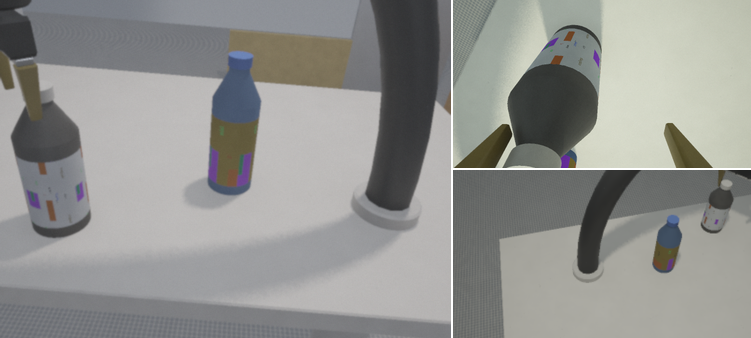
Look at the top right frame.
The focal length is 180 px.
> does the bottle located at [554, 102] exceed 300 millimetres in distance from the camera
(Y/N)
N
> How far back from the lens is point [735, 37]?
Approximately 226 millimetres.
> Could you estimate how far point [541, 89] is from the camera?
119 millimetres.
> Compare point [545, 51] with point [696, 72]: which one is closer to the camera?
Point [545, 51], by the look of it.
